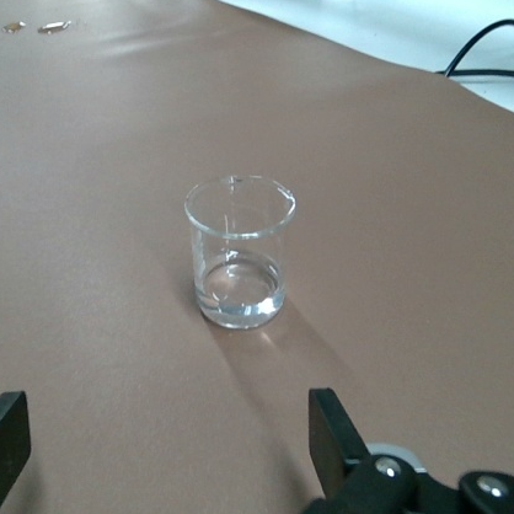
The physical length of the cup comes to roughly 75 mm.
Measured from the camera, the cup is 220 mm away.
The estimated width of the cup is 43 mm.
